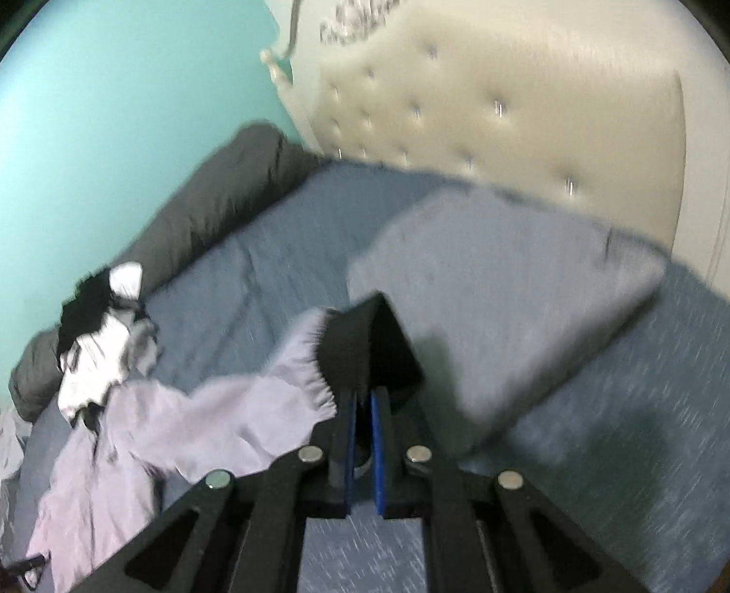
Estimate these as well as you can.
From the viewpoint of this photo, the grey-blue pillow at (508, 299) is 20.7 cm away.
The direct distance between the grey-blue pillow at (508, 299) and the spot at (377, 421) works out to 15.9 cm.
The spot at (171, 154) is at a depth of 90.1 cm.
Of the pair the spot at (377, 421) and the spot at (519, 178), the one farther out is the spot at (519, 178).
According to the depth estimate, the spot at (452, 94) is 35.3 cm from the camera.
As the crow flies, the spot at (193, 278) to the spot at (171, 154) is 60.0 cm.
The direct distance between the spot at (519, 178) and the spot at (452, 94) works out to 15.8 cm.
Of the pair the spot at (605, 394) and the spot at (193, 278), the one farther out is the spot at (193, 278).
